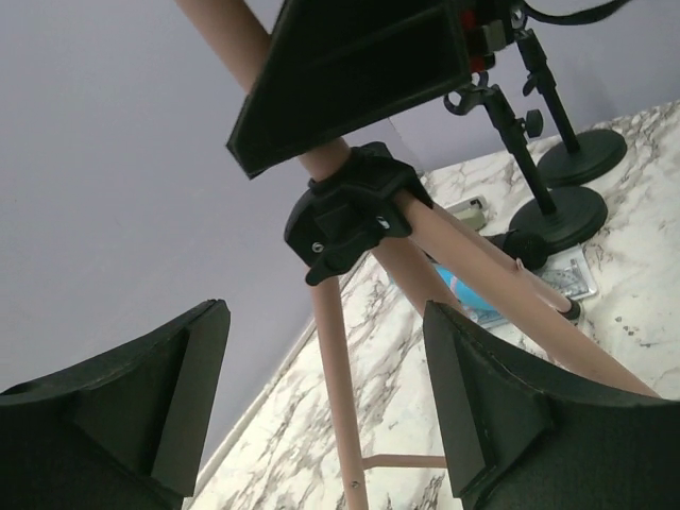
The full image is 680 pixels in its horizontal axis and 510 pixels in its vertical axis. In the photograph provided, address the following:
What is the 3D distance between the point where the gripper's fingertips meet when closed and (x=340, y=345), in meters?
0.05

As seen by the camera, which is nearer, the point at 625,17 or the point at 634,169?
the point at 634,169

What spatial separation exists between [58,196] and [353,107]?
487 mm

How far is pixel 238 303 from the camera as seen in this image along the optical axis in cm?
64.2

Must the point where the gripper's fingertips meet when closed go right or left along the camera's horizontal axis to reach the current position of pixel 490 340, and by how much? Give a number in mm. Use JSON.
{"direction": "right", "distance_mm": 43}

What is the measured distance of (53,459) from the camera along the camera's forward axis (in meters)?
0.06

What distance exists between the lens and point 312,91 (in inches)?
5.29

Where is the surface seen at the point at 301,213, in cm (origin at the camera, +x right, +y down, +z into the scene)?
(-1.6, -1.8, 15.8)

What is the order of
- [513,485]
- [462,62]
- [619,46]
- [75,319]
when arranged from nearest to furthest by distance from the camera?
[513,485], [462,62], [75,319], [619,46]

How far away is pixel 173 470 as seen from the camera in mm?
102

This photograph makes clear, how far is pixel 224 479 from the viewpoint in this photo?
53.8 cm

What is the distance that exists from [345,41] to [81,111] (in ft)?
1.65

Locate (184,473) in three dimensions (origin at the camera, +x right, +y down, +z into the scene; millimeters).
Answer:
(-42, 57, 109)

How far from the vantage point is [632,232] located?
428 millimetres

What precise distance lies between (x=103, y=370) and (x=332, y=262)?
0.08 metres

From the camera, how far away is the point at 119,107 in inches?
20.87

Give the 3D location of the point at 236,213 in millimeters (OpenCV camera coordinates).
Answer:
(-166, -73, 645)

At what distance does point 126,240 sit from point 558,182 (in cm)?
57.3

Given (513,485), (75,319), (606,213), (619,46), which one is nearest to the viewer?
(513,485)

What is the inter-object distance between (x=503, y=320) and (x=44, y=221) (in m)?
0.53

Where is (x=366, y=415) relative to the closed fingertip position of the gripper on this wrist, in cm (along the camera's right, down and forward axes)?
(3.2, 15.7, 32.1)

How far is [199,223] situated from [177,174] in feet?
0.24

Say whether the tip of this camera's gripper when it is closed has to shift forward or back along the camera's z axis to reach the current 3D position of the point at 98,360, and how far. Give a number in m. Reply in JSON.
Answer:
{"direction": "back", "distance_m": 0.059}

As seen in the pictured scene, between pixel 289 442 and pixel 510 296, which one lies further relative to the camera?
pixel 289 442

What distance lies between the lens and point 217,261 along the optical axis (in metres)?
0.62

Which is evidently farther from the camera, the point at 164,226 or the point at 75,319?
the point at 164,226

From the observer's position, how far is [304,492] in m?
0.44
